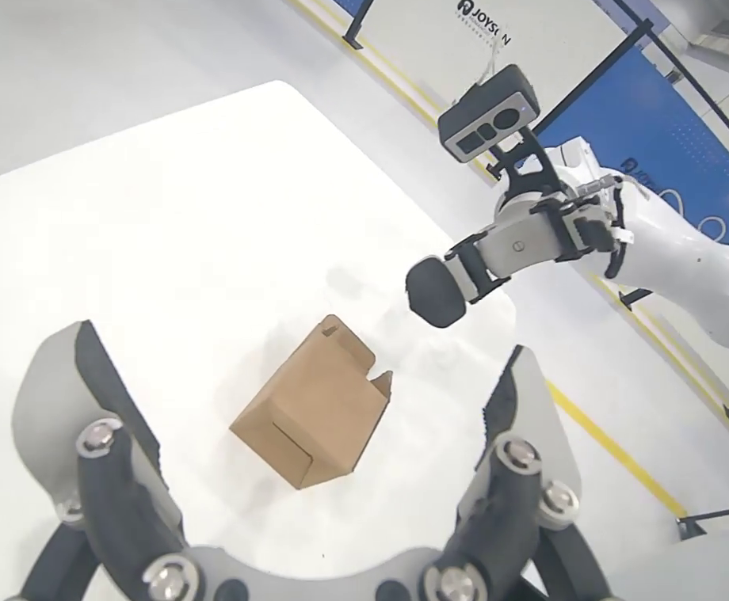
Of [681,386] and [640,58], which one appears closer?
[640,58]

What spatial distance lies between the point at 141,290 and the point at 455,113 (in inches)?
11.85

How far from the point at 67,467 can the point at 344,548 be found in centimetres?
30.3

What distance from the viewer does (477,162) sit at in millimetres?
2944

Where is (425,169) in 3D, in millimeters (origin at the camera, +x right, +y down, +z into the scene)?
(371, -801, 2439)

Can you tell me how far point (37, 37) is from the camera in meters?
1.173

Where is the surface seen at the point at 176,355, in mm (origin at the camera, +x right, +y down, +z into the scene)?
(-162, 46, 307)

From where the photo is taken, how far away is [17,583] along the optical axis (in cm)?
17.3

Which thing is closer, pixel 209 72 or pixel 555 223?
pixel 555 223

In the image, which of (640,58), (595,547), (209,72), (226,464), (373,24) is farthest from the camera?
(373,24)

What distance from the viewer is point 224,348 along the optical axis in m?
0.339

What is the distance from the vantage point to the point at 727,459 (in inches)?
101.90

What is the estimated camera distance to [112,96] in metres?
1.237

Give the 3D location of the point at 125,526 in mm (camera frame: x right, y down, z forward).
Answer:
(-42, 40, 58)

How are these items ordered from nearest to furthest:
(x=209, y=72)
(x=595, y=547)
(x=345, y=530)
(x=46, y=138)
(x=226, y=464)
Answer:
(x=226, y=464) < (x=345, y=530) < (x=46, y=138) < (x=595, y=547) < (x=209, y=72)

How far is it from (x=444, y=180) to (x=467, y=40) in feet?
3.103

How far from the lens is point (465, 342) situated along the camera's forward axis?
1.938 feet

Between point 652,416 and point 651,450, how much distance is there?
0.299 m

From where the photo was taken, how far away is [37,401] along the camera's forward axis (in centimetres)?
7.4

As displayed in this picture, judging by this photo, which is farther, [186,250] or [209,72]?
[209,72]

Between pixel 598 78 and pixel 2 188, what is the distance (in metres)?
3.059

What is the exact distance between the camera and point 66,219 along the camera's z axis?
0.305 metres

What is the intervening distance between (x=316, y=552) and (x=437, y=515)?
0.500 feet
